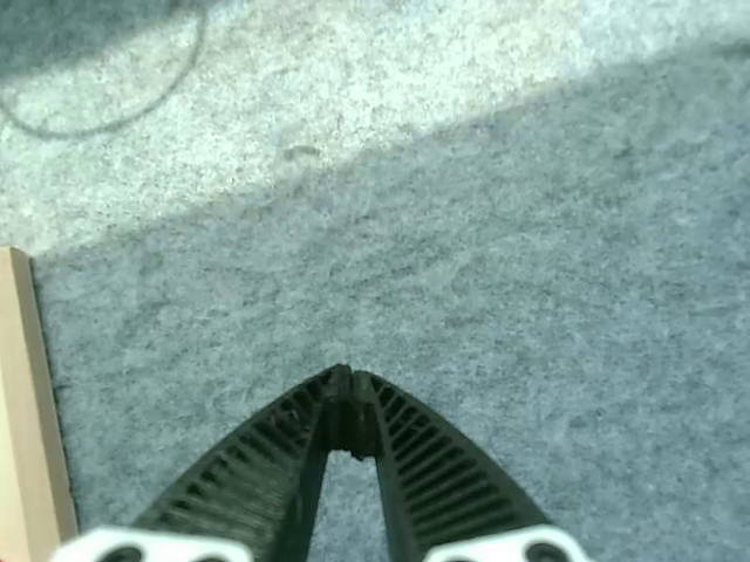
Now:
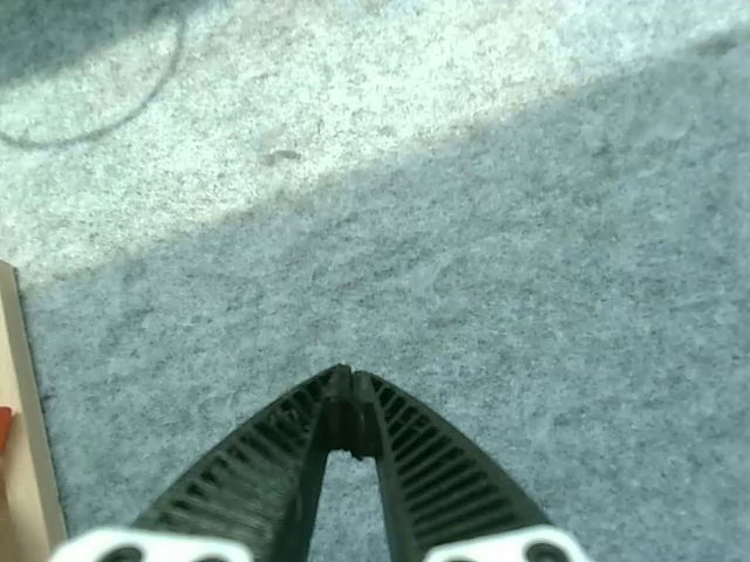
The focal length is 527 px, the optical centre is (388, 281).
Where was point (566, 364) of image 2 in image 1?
[584, 366]
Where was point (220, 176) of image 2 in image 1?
[239, 170]
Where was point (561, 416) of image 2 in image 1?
[578, 418]
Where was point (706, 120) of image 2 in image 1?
[728, 124]
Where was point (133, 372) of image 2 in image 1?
[148, 365]
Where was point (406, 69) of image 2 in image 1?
[427, 67]
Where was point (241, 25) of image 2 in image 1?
[262, 19]
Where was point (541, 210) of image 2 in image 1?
[561, 211]
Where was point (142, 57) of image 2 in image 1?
[162, 50]
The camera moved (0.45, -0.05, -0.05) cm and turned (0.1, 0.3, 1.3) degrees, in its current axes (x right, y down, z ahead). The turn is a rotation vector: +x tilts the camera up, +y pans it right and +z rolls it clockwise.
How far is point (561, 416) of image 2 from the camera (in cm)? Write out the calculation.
Match in image 1: (578, 418)
Lens distortion: small
With the camera's turn undone = (578, 418) rotated by (-0.1, -0.3, -1.3) degrees = (578, 414)
Shift in x = 578 - 561 = 17 px
Pixels from centre = 578 - 388 = 190 px
Depth = (focal length * move right - pixels from centre * move ahead) / shift = (527 * 0.45 - 190 * (-0.05)) / 17 = (237.15 - (-9.5)) / 17 = 246.65 / 17 = 14.5 cm
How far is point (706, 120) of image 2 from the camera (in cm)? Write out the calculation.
Match in image 1: (728, 124)
Lens distortion: small
With the camera's turn undone = (728, 124) rotated by (-0.1, -0.3, -1.3) degrees = (720, 118)
Shift in x = 720 - 706 = 14 px
Pixels from centre = 720 - 388 = 332 px
Depth = (focal length * move right - pixels from centre * move ahead) / shift = (527 * 0.45 - 332 * (-0.05)) / 14 = (237.15 - (-16.6)) / 14 = 253.75 / 14 = 18.1 cm
